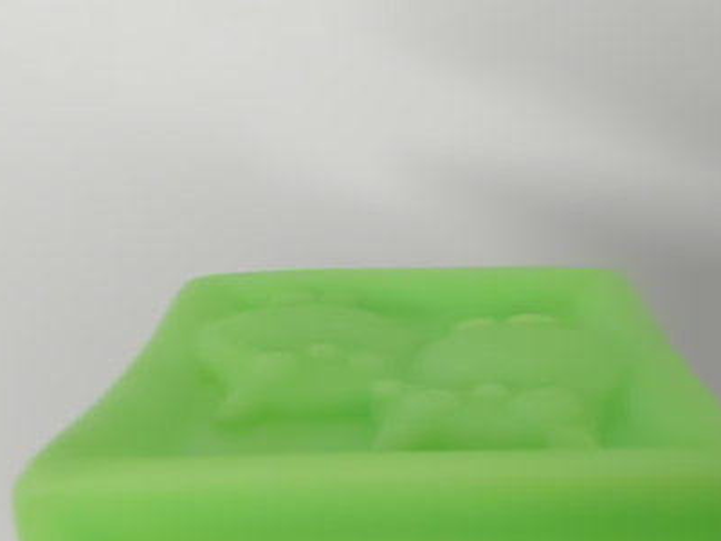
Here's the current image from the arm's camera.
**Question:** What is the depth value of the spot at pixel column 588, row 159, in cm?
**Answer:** 22.0 centimetres.

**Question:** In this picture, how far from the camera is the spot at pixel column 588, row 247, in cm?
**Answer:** 22.7 centimetres.

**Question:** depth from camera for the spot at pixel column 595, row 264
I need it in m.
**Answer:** 0.228 metres.

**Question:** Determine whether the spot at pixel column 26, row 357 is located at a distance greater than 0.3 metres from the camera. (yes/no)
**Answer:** No.

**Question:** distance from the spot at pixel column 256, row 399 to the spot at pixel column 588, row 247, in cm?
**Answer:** 16.0 centimetres.

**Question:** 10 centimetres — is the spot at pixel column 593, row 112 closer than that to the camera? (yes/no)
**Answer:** No.

